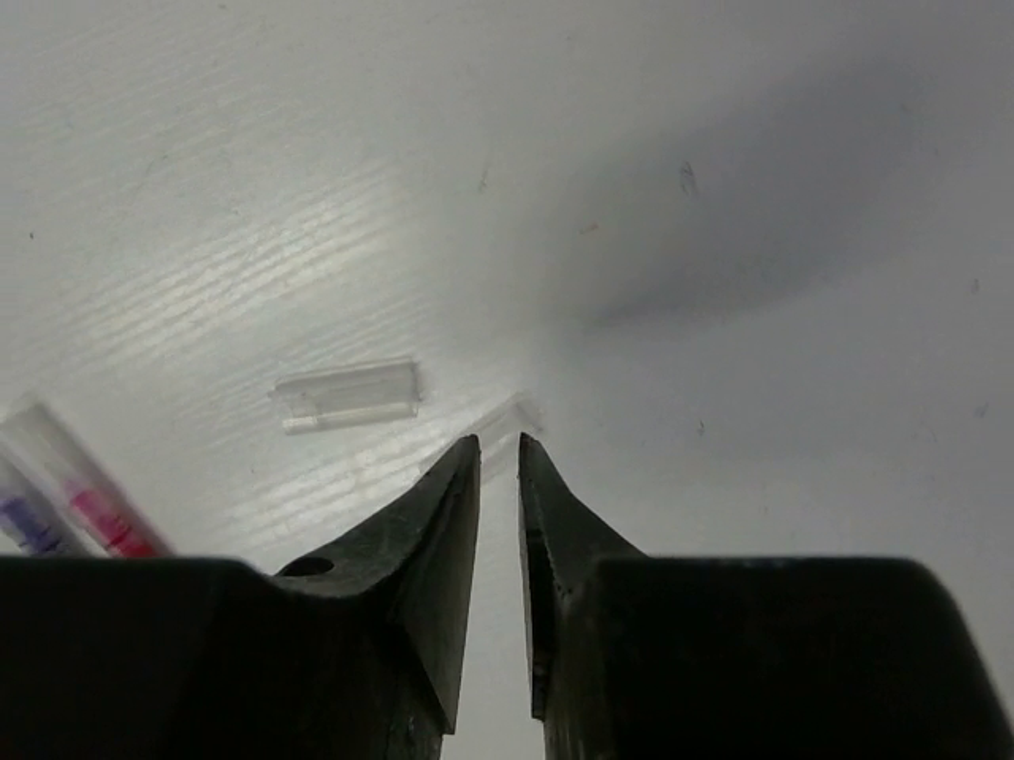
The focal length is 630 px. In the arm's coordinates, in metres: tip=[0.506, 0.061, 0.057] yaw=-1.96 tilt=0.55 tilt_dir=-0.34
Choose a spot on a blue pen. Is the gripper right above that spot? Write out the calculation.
Blue pen: at (29, 518)
Spot straight below the gripper: (507, 396)
Error right in the picture ≈ -0.156 m
Error up in the picture ≈ -0.044 m
Picture right, in the arm's axes = (cos(yaw), sin(yaw)) = (cos(-1.96), sin(-1.96)) = (-0.379, -0.925)
Picture up, in the arm's axes = (-sin(yaw), cos(yaw)) = (0.925, -0.379)
Move = error right × picture right + error up × picture up = -0.156 × (-0.379, -0.925) + (-0.044) × (0.925, -0.379) = (0.018, 0.161) m
Goal = tip + move = (0.506, 0.061) + (0.018, 0.161) = (0.524, 0.222) m
Distance to move = √(0.018² + 0.161²) = 0.162 m
Lined up (within 0.02 m)? 0.162 ≥ 0.02, so no
